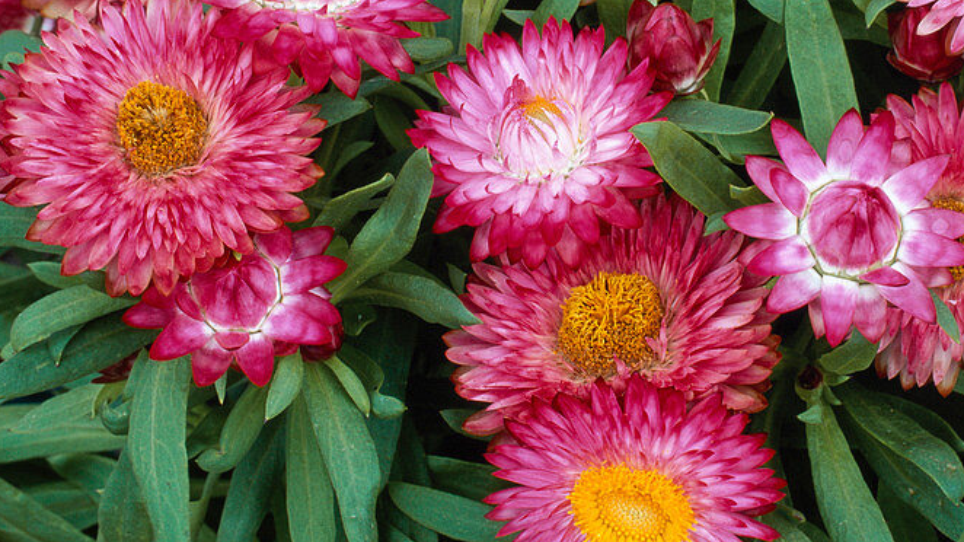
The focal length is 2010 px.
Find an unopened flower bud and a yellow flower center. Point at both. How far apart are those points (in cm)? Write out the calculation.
Unopened flower bud: at (670, 45), depth ≈ 35.2 cm
Yellow flower center: at (631, 512), depth ≈ 35.1 cm
Difference across the image ≈ 8.2 cm
Depth difference = 35.2 - 35.1 = 0.1 cm
Total distance = √(difference across the image² + depth difference²) = √(8.2² + 0.1²) = 8.2 cm
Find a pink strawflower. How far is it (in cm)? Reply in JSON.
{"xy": [146, 143], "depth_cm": 34.9}
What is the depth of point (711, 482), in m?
0.34
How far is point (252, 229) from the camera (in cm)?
34.5
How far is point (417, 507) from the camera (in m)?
0.38
